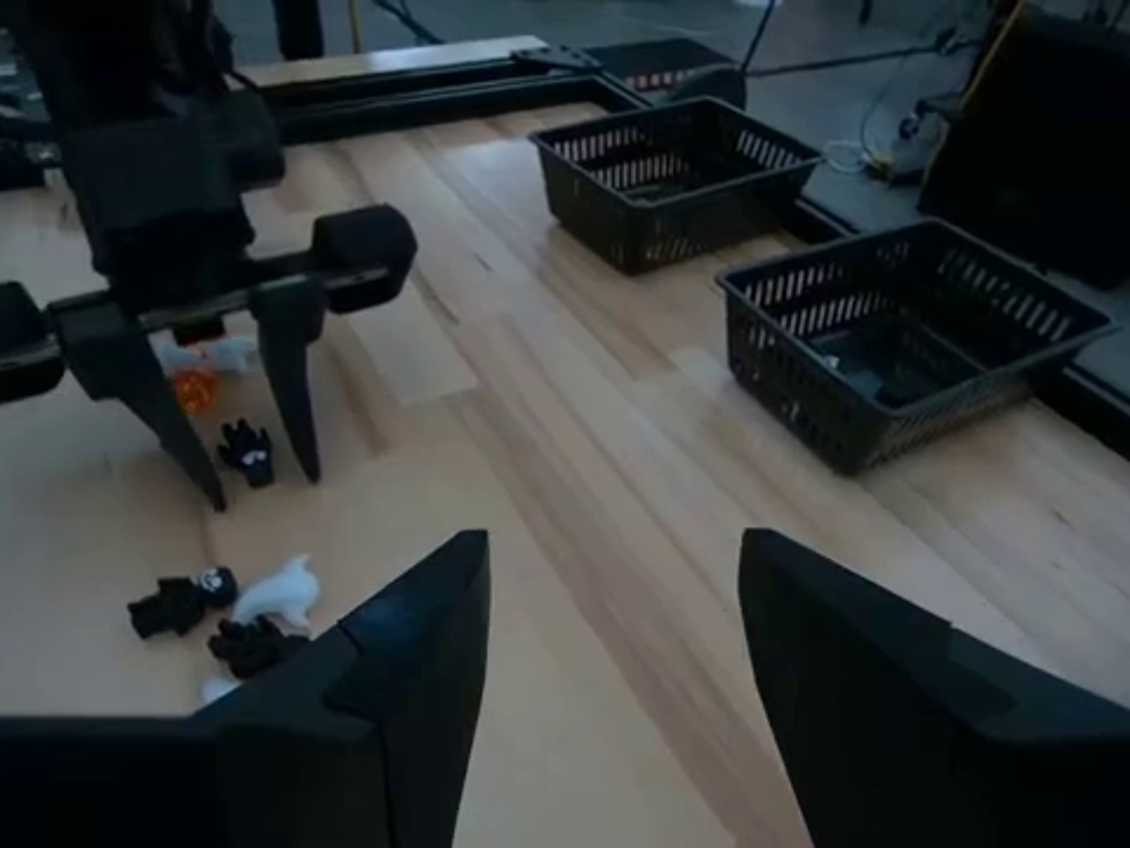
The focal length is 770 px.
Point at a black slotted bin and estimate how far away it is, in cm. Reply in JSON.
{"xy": [898, 328], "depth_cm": 42.7}
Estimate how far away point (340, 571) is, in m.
0.289
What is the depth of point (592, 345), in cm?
40.2
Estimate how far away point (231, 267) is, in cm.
31.3
